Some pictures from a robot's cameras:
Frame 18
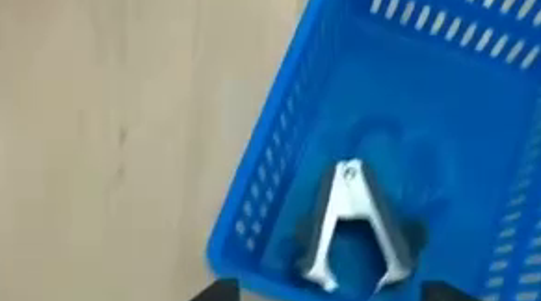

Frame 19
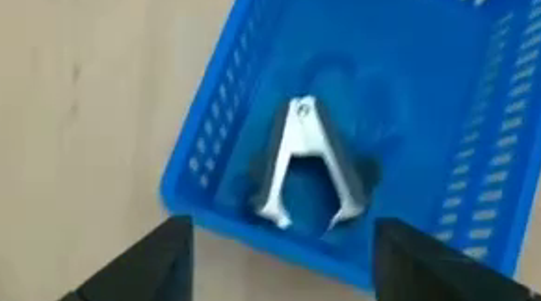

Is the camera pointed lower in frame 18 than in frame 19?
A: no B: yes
A
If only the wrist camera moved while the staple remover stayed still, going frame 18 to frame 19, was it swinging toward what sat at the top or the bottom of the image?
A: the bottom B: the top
A
